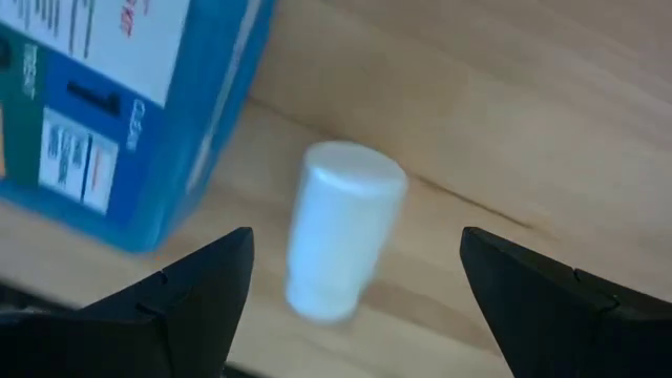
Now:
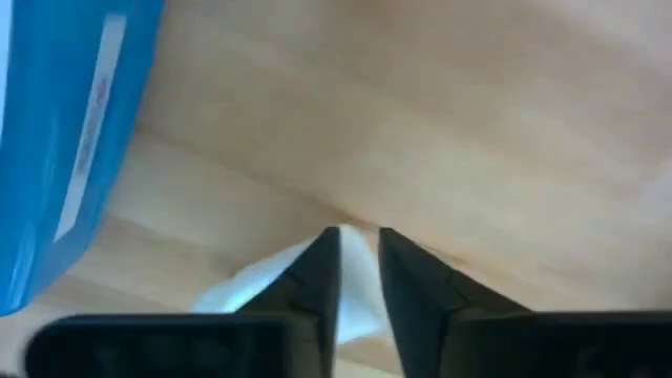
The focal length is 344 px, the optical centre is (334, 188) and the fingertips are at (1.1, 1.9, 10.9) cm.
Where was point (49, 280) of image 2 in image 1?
[174, 228]
